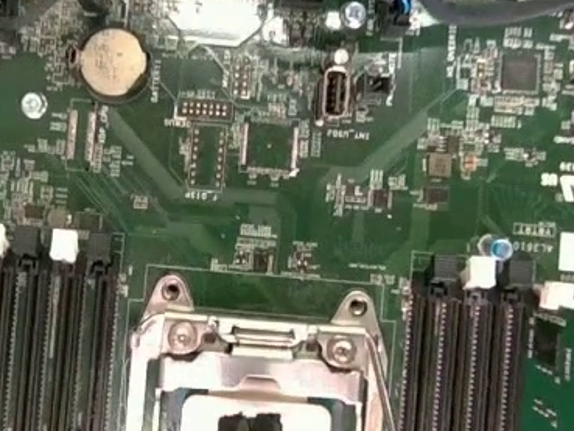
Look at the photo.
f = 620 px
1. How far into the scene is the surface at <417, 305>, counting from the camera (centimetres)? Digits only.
18.9
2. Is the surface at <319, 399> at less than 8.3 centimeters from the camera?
No.
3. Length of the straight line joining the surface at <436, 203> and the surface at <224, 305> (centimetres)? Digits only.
7.1
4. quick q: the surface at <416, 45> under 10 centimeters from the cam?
No.
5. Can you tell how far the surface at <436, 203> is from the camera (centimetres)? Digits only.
19.2
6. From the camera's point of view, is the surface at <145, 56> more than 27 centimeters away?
No.
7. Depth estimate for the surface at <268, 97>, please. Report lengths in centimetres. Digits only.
18.6
